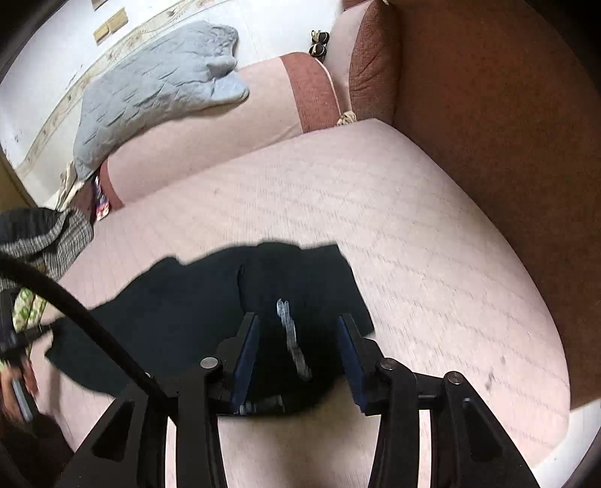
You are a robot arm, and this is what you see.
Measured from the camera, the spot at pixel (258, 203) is 344 millimeters away.
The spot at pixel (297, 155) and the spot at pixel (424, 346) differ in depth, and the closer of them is the spot at pixel (424, 346).
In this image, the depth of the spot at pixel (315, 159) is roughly 391 millimeters.
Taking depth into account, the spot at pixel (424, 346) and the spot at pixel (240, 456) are 181 millimeters apart.
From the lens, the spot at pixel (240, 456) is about 141 millimeters away.
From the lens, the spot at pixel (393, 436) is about 45 millimeters away.
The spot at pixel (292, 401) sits 158 millimeters from the camera.
